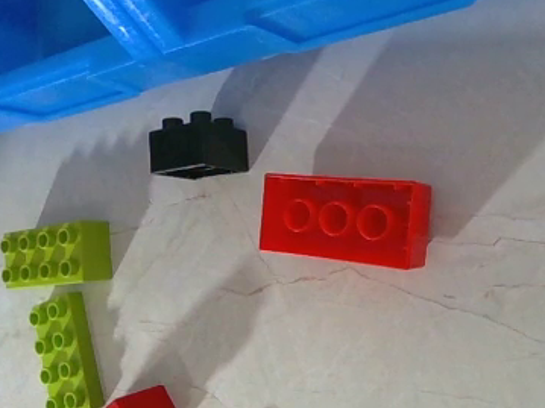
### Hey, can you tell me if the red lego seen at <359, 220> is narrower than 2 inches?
Yes

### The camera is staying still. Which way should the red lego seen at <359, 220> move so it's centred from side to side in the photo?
left

